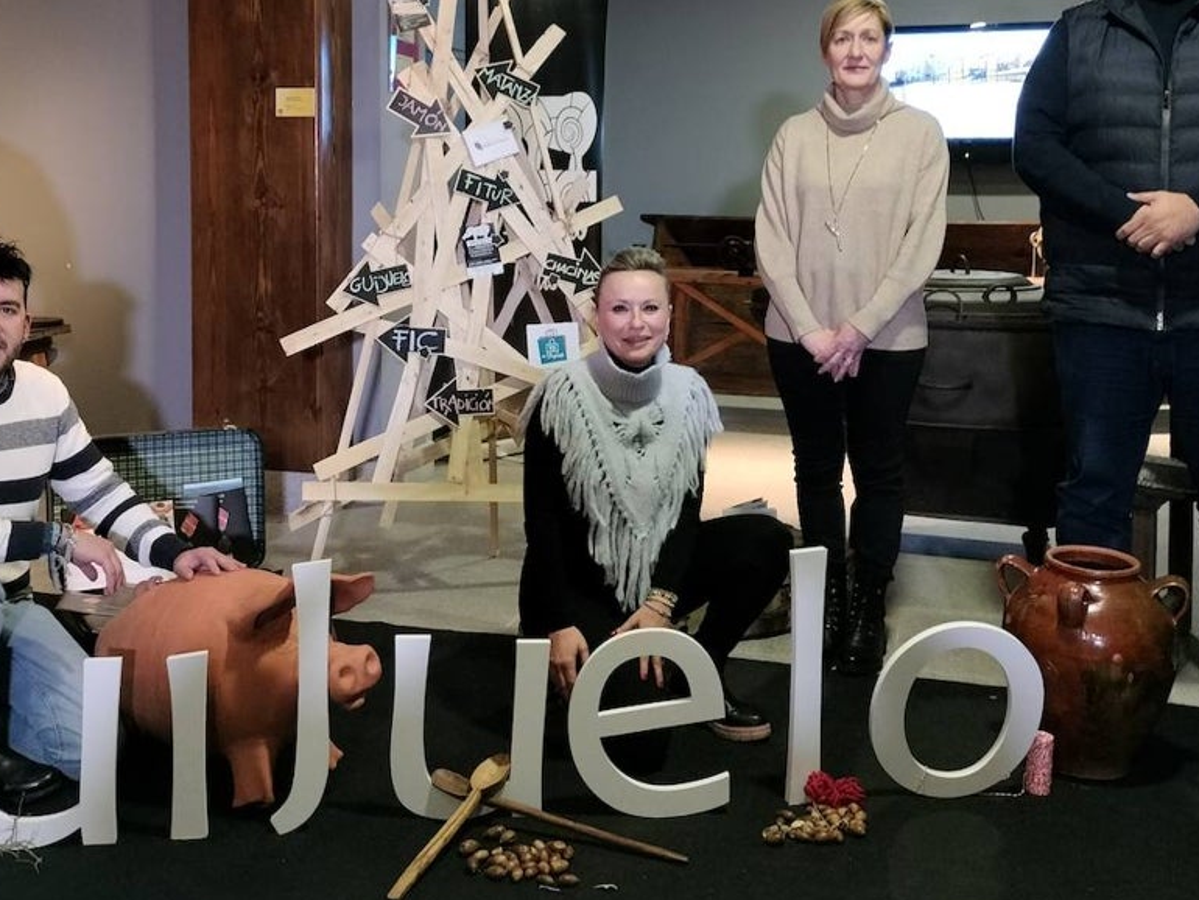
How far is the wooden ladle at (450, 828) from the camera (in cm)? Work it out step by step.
Edge pixels: (508, 757), (387, 897)
True span ~ 26.3 cm
Apparent span = sqrt((508 - 387)**2 + (897 - 757)**2) = 185 px
Focal length ~ 1250 px
Distance from the camera = focal length * true span / apparent span = 1250 * 26.3 / 185 = 177.7 cm
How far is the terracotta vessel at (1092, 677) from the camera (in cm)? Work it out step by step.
Edge pixels: (1092, 547), (1092, 781)
True span ~ 36.3 cm
Apparent span = 781 - 547 = 234 px
Distance from the camera = focal length * true span / apparent span = 1250 * 36.3 / 234 = 193.9 cm
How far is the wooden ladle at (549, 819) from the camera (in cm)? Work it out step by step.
Edge pixels: (431, 775), (679, 863)
True span ~ 37.4 cm
Apparent span = sqrt((679 - 431)**2 + (863 - 775)**2) = 263 px
Distance from the camera = focal length * true span / apparent span = 1250 * 37.4 / 263 = 177.8 cm
